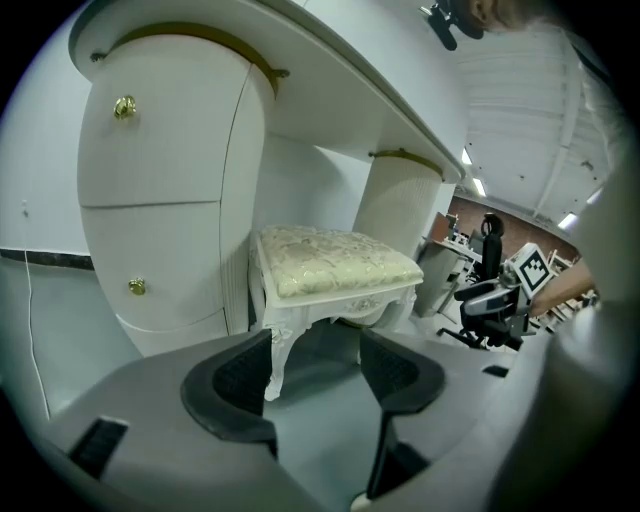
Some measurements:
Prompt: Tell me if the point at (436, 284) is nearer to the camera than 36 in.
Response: nope

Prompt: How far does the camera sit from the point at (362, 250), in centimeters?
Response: 30.6 cm, roughly.

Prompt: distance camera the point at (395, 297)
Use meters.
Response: It's about 0.313 m away.

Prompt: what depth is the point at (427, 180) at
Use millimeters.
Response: About 426 mm from the camera.

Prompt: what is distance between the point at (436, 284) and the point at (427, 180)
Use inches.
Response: ~51.2 in

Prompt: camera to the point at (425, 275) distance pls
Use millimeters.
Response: I'd say 1442 mm.

